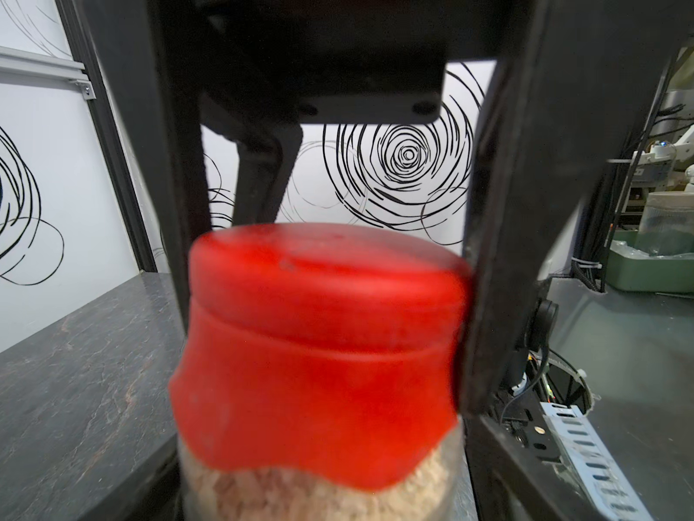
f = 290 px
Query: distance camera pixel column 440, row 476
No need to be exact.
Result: 0.06 metres.
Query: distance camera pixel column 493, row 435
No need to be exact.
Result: 0.08 metres.
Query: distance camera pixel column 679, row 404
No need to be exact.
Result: 0.34 metres.
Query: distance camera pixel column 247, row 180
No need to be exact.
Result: 0.10 metres.
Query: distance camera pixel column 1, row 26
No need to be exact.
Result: 0.48 metres.
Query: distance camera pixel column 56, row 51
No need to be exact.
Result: 0.56 metres.
